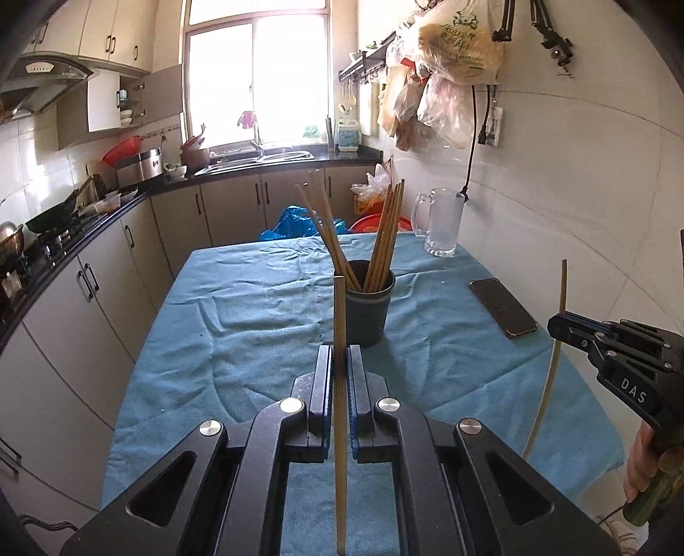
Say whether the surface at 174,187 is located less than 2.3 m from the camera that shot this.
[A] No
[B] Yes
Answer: B
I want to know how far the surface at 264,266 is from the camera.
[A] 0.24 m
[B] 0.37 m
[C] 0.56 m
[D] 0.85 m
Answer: C
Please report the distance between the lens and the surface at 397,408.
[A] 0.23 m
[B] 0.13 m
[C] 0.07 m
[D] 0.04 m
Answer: C
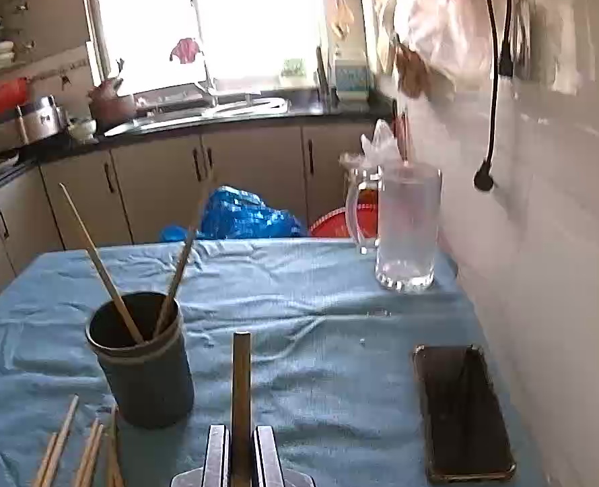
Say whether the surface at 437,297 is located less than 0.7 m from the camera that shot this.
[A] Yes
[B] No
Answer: A
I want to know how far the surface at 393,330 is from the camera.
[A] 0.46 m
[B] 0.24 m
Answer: A
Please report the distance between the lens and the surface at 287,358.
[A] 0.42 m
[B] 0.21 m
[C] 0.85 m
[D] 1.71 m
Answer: A
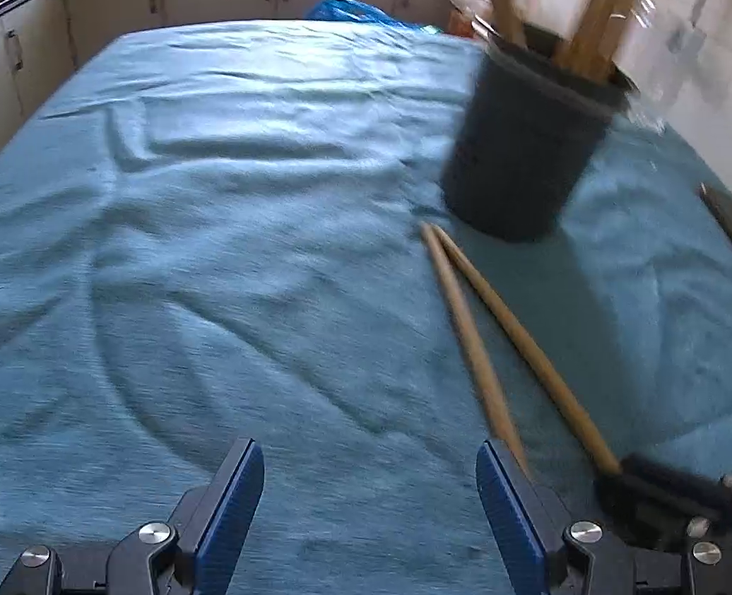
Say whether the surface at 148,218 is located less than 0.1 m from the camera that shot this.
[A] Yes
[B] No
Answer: B
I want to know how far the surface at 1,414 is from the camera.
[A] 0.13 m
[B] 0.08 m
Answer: A
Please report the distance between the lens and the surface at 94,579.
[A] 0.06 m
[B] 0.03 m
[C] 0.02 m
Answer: A
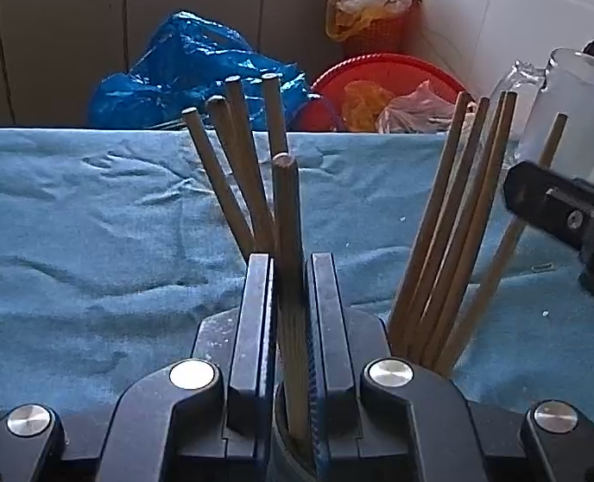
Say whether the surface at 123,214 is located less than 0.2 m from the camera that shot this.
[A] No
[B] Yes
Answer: A
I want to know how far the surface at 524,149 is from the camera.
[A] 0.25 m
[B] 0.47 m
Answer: B
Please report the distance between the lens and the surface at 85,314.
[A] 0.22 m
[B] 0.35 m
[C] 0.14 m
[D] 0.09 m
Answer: B
